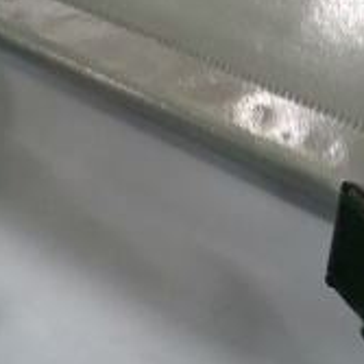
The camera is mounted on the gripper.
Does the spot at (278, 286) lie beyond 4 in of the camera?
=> yep
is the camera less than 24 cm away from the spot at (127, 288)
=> yep
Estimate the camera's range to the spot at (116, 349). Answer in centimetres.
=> 11.7 cm
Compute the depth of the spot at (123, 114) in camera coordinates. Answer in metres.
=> 0.149 m
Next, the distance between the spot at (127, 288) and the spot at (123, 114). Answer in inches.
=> 2.2 in
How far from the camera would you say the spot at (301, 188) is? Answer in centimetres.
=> 14.4 cm
